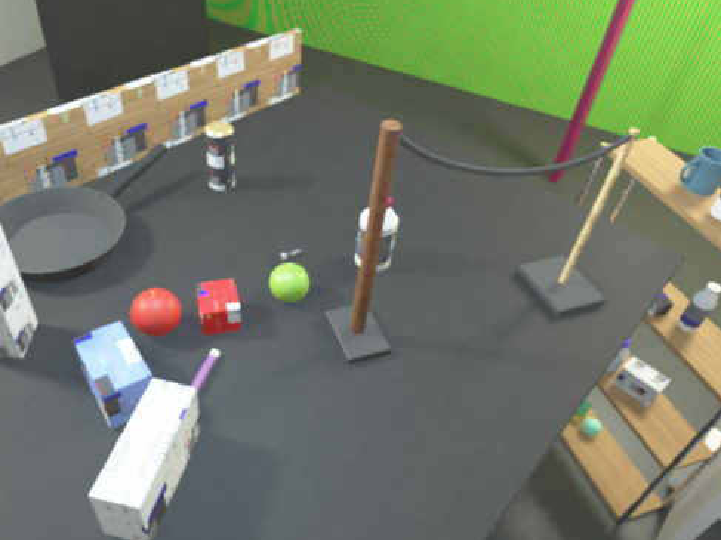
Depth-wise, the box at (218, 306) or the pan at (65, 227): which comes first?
the box
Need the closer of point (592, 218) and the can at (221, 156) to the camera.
point (592, 218)
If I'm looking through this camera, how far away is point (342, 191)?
1268 mm
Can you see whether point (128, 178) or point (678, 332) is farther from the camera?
point (678, 332)
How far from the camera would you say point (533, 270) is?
1122 mm
